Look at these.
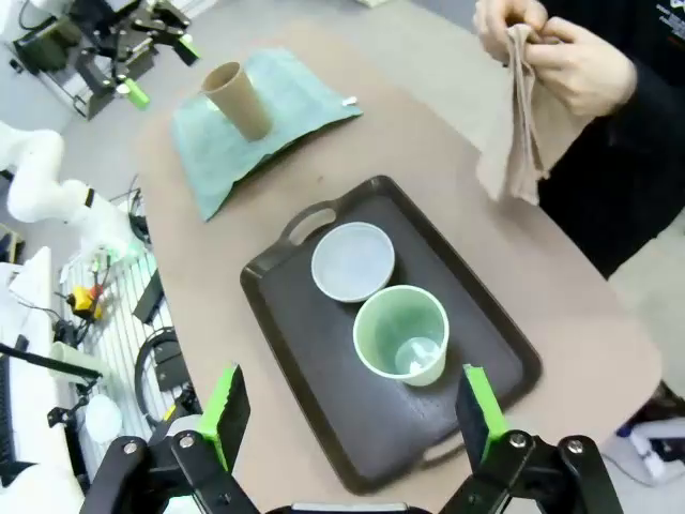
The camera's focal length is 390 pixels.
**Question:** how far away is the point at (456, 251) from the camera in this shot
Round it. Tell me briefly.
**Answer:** Depth: 51 centimetres.

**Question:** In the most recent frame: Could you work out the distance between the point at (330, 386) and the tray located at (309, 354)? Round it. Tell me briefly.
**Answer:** Somewhere around 5 centimetres.

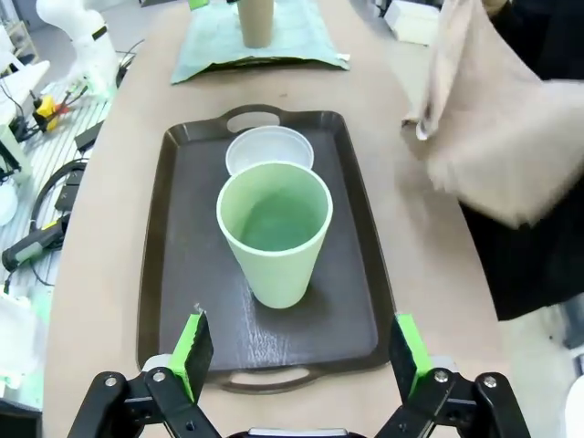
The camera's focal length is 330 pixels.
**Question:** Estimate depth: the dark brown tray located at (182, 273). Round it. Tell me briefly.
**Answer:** 39 centimetres.

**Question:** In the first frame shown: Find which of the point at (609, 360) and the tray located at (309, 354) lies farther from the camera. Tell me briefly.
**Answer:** The tray located at (309, 354) is the more distant one.

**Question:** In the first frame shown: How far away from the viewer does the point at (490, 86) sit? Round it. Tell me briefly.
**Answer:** Depth: 178 centimetres.

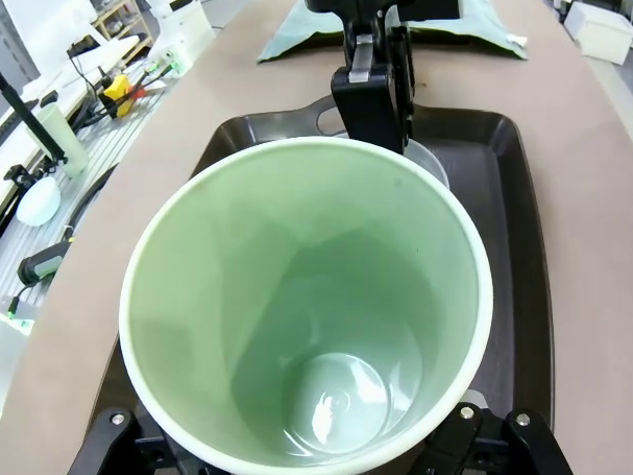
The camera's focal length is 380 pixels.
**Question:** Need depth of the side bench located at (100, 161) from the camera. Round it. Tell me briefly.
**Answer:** Roughly 71 centimetres.

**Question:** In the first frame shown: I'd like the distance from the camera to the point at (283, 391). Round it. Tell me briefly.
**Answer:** The camera is 53 centimetres from the point at (283, 391).

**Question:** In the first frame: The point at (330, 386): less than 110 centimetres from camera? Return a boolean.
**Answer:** true

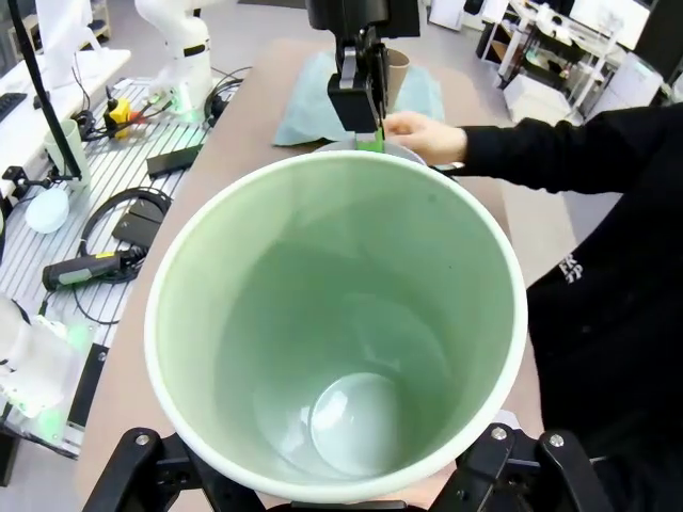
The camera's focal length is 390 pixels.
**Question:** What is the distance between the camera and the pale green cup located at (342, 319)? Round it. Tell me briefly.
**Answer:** Its depth is about 16 centimetres.

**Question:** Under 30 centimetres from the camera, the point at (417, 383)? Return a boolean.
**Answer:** true

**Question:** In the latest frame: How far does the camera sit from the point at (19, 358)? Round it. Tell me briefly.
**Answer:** It's roughly 40 centimetres from the lens.

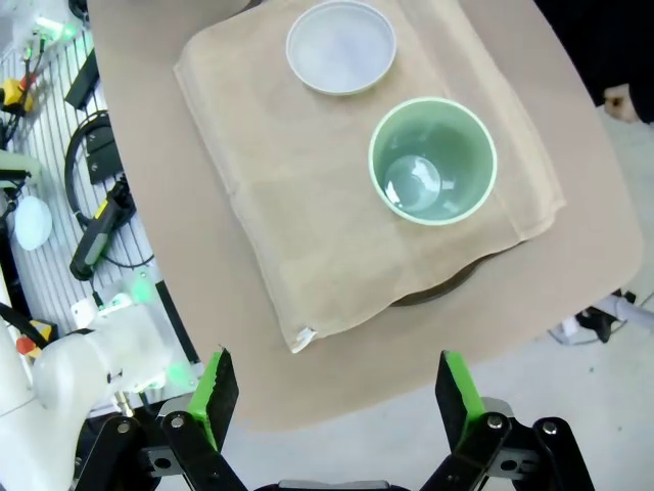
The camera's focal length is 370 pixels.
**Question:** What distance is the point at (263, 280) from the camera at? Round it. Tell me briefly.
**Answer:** Depth: 43 centimetres.

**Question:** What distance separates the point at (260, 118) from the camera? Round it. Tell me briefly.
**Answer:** 40 centimetres, roughly.

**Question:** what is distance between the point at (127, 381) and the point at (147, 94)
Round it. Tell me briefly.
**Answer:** 42 centimetres or so.

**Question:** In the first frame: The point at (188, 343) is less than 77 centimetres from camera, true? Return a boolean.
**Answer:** true

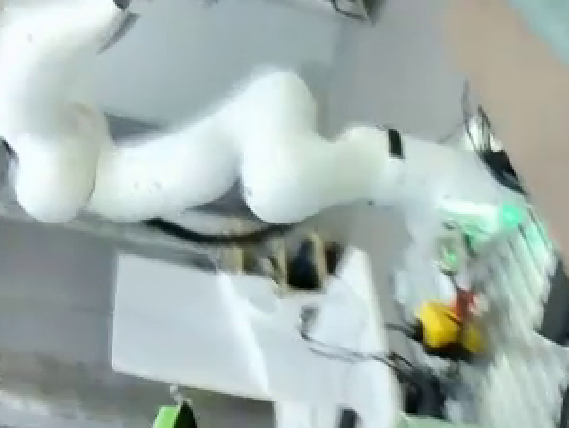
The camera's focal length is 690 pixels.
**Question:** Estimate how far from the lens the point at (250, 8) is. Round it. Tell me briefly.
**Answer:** I'd say 434 centimetres.

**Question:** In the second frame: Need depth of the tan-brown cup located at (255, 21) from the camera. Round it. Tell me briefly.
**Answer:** Looks like 59 centimetres.

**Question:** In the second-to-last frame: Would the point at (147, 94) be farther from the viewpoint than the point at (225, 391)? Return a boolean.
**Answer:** true

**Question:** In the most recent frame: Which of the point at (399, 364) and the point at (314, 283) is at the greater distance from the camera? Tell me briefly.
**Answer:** The point at (314, 283) is further away.

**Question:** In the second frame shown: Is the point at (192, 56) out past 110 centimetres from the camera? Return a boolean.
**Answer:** false

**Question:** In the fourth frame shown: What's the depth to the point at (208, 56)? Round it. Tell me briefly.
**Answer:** It's roughly 87 centimetres from the lens.

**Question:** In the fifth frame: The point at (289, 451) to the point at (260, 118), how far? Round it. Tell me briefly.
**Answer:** I get 130 centimetres.

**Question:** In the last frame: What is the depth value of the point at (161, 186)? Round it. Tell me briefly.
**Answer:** Estimated at 91 centimetres.

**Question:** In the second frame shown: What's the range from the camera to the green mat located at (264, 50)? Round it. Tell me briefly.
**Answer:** I'd estimate 65 centimetres.

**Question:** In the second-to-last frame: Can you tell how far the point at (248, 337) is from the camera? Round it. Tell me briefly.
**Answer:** 44 centimetres from the camera.

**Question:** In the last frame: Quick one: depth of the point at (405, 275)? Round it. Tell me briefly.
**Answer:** The camera is 127 centimetres from the point at (405, 275).

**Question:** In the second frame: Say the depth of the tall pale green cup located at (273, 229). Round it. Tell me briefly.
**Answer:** I'd estimate 34 centimetres.

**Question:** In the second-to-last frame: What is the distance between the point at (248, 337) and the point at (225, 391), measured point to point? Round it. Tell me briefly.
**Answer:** 33 centimetres

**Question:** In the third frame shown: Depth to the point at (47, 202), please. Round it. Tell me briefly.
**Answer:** About 61 centimetres from the camera.

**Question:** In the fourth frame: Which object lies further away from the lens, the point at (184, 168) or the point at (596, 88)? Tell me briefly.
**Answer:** Probably the point at (596, 88).

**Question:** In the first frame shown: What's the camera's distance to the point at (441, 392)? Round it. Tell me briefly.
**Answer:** 46 centimetres, roughly.

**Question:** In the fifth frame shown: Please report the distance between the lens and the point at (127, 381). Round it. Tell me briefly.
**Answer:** Somewhere near 49 centimetres.

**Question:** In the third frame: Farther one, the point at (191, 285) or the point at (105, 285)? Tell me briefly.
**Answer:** My answer is the point at (105, 285).

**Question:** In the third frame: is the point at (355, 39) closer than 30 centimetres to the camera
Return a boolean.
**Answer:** true

